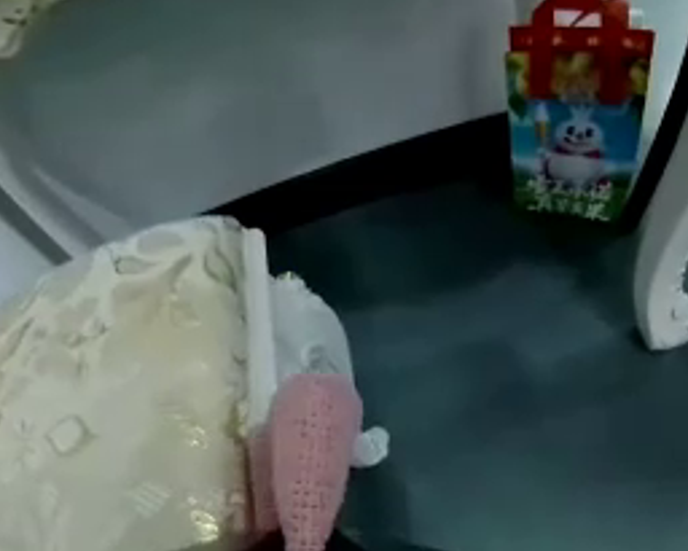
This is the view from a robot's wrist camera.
Question: Is the spot at 345,426 less than 20 centimetres out from the lens?
a. No b. Yes
Answer: b.

Question: Next, the distance between the spot at 554,356 and the spot at 665,530.
a. 25.4 centimetres b. 43.3 centimetres
Answer: a.

Question: the spot at 307,176 further than 30 centimetres from cam
a. Yes b. No
Answer: a.

Question: How far is the spot at 57,103 from where the picture was taken?
a. 55.9 centimetres b. 78.5 centimetres
Answer: a.

Question: Estimate the distance between the camera and the spot at 665,530.
a. 33.8 centimetres b. 50.1 centimetres
Answer: a.

Question: What's the spatial distance between the spot at 57,103 and the spot at 143,377?
a. 67.0 centimetres b. 105.2 centimetres
Answer: a.

